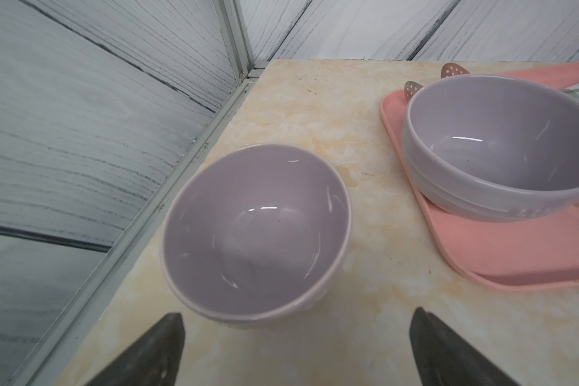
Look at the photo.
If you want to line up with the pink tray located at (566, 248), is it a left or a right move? right
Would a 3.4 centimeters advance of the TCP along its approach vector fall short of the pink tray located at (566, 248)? yep
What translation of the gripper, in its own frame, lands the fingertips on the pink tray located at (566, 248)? 18.4 centimeters to the right; 2.0 centimeters down; 6.2 centimeters forward
